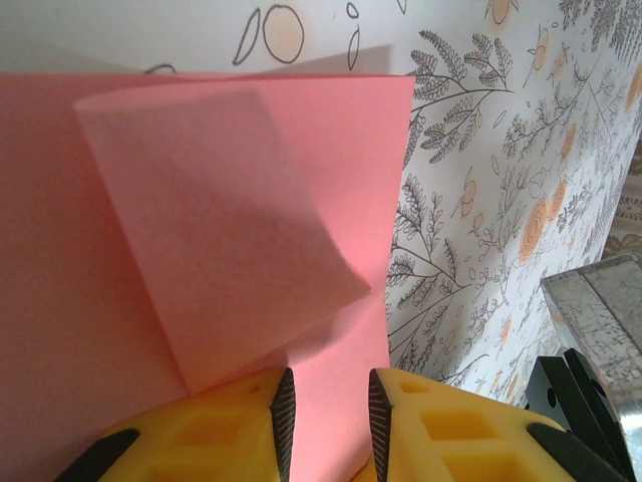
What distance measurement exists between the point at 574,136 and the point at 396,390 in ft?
0.745

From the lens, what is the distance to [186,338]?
0.069 meters

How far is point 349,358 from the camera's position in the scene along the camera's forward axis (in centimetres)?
11.0

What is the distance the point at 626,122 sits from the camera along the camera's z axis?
0.353m

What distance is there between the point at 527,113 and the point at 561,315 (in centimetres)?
10.6

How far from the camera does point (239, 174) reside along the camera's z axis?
67mm

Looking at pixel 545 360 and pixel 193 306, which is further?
pixel 545 360

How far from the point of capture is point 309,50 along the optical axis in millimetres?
73

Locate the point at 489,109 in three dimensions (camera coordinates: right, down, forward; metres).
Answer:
(0.058, -0.046, 0.136)

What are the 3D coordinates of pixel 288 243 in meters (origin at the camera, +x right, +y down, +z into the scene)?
(-0.007, 0.000, 0.080)

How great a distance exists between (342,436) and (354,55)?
10.5cm

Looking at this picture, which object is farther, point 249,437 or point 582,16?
point 582,16

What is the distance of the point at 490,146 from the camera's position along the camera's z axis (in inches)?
5.75

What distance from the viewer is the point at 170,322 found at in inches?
2.59

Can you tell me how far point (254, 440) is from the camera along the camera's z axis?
0.060m

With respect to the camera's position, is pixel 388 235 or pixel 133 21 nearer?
pixel 133 21

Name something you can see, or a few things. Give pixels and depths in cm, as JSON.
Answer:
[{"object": "paper", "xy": [201, 201], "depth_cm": 6.3}]
